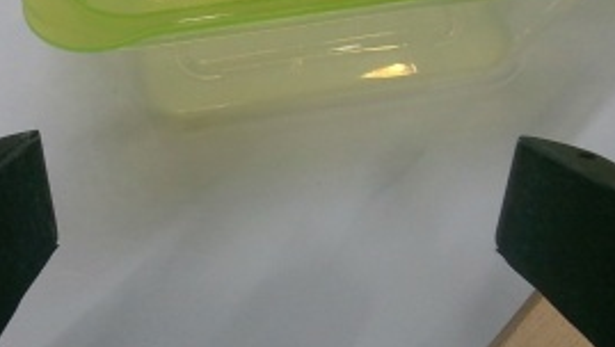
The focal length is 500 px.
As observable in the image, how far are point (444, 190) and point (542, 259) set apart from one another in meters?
0.062

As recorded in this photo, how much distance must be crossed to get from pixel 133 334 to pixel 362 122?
9.0cm

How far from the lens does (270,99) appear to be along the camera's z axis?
0.516 ft

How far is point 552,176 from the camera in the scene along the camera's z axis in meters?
0.084

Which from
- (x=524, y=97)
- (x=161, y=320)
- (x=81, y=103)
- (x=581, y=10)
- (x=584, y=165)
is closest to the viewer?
(x=584, y=165)

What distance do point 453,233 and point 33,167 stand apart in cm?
10.8

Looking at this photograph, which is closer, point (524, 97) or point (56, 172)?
point (56, 172)

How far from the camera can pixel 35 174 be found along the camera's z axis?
0.275 ft

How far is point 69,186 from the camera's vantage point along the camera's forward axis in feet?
0.441

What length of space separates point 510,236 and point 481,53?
101 mm

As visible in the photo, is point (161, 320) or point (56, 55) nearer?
point (161, 320)

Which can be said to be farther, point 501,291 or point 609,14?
point 609,14

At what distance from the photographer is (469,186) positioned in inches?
5.95

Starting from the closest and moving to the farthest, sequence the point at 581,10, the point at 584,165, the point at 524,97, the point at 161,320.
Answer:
the point at 584,165 → the point at 161,320 → the point at 524,97 → the point at 581,10

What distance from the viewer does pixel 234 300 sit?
12.5cm

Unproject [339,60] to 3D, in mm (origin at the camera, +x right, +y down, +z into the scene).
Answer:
(10, -38, 169)

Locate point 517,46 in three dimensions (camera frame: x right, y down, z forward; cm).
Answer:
(7.2, -4.4, 18.1)

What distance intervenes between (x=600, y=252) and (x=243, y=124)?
0.100m

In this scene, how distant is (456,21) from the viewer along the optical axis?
184 millimetres

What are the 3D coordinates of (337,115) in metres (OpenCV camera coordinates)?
(0.009, -0.018, 0.157)

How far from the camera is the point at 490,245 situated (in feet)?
0.468

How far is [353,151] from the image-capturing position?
15.2cm
